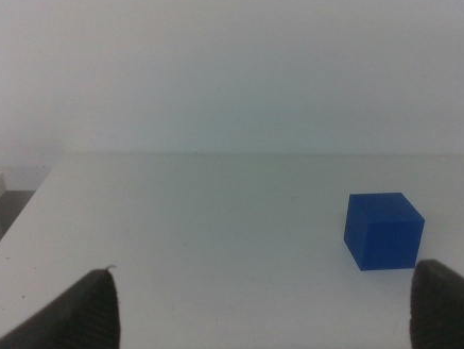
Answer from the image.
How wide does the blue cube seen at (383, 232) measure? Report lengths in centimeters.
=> About 7.0 centimeters.
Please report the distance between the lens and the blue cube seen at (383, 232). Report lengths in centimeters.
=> About 41.3 centimeters.
